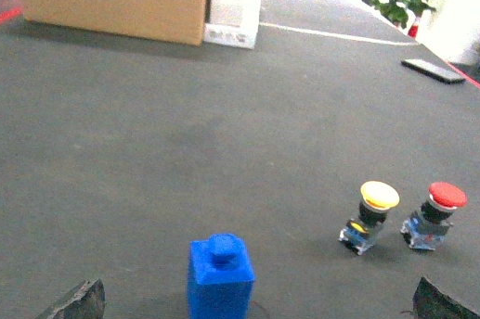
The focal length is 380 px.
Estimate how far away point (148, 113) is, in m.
0.64
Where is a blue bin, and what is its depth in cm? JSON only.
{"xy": [220, 268], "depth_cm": 29.1}
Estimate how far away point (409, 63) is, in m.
1.07
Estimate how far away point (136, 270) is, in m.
0.37
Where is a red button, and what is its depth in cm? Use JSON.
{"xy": [445, 194], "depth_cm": 40.7}
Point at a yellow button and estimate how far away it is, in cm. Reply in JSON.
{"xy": [379, 194], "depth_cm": 38.9}
